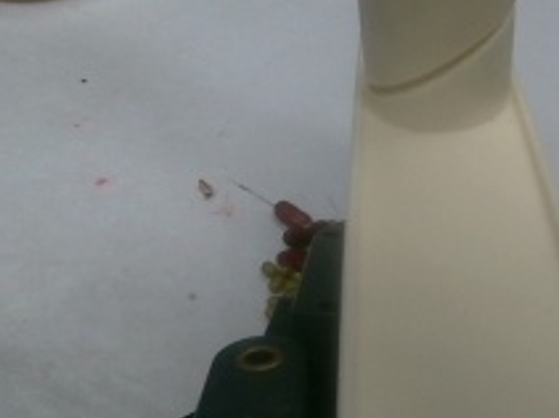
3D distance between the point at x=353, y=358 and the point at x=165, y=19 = 25.4 centimeters
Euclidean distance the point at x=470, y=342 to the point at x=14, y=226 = 16.2 centimeters
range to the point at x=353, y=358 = 7.3 centimeters
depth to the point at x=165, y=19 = 29.5 centimeters
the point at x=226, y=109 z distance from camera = 24.3 centimeters
